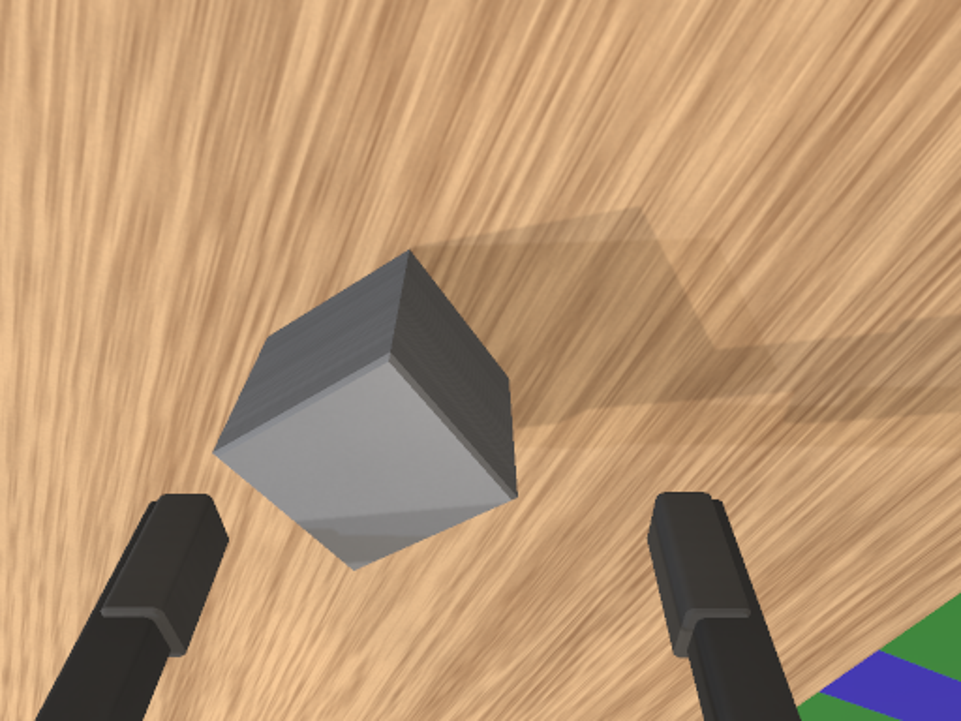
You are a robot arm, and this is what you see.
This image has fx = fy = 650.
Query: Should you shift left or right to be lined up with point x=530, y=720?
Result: right
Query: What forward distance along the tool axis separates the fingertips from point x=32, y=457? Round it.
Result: ~2 cm
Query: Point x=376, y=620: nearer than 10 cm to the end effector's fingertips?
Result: yes
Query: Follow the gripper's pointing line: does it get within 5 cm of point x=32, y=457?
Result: no
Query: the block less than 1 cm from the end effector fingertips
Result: no
